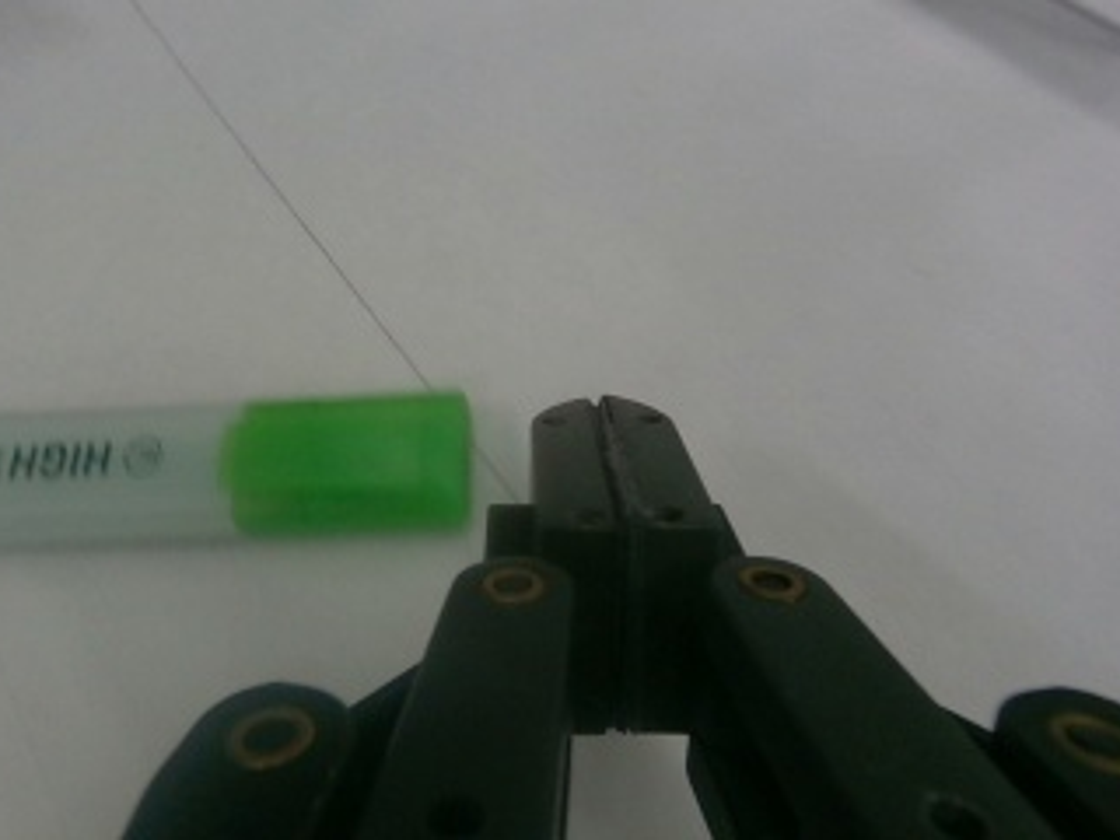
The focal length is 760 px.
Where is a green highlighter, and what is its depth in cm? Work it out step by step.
Pixel: (288, 463)
Opposite edges: (140, 410), (146, 539)
Size in the image = sqrt((146 - 140)^2 + (539 - 410)^2) = 129 px
True size ≈ 2.3 cm
Depth = focal length * true size / size in the image = 760 * 2.3 / 129 = 13.6 cm
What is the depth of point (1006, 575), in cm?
12.4
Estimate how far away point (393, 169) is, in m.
0.169
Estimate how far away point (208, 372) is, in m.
0.154
